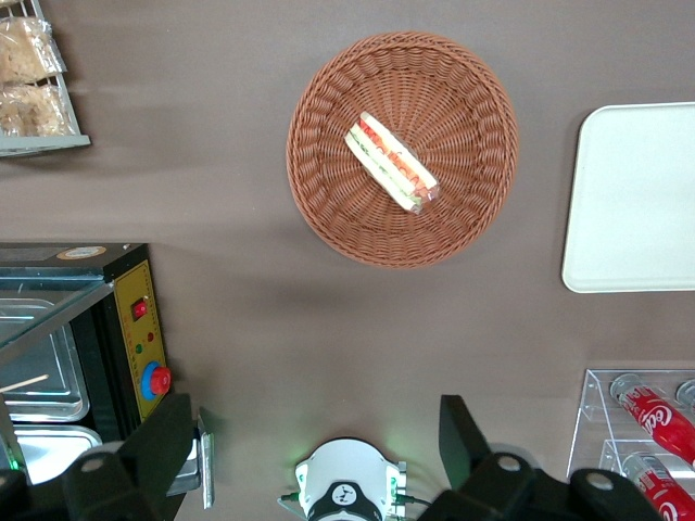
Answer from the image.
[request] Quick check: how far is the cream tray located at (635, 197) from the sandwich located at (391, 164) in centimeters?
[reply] 36.6
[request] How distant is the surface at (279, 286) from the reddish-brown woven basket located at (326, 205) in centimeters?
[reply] 15.6
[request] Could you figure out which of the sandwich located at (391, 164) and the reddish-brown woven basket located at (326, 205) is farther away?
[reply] reddish-brown woven basket
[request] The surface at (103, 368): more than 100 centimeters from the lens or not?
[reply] No.
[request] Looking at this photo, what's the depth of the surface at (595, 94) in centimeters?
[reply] 55.1
